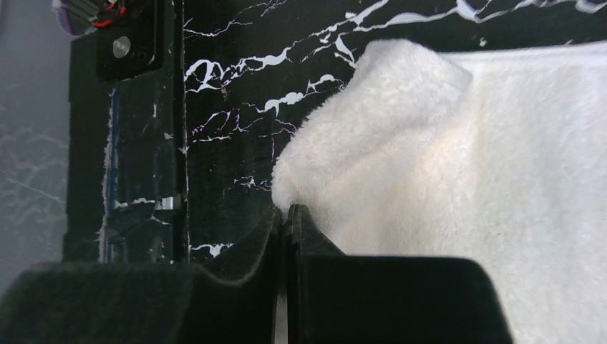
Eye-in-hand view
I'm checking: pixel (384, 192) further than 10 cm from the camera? Yes
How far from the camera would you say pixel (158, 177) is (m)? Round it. Depth: 0.25 m.
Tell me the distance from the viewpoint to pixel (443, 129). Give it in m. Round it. I'd say 0.16 m.
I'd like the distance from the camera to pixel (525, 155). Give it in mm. Roughly 149 mm.
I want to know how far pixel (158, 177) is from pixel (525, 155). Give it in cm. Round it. Best guess: 24 cm.
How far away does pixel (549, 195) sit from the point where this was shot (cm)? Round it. Close to 14 cm.
